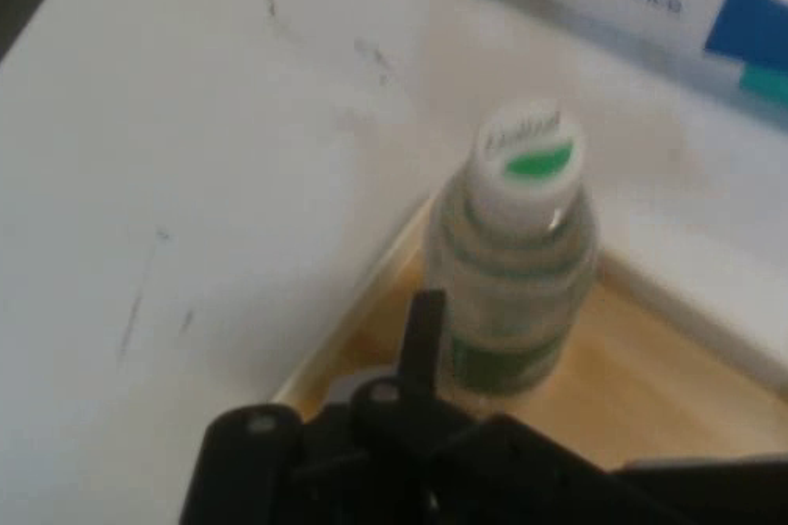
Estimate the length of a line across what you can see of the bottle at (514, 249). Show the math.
Physical size ≈ 5.5 cm
Edges: (426, 249), (597, 249)
Apparent size = 597 − 426 = 171 px
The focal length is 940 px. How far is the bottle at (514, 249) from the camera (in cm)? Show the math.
Distance = focal length × physical size / apparent size = 940 × 5.5 / 171 = 30.2 cm
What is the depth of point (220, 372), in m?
0.420
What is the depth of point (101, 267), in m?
0.439
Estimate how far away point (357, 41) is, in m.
0.506
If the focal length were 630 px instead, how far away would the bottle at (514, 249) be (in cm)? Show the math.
Distance = focal length × physical size / apparent size = 630 × 5.5 / 171 = 20.3 cm
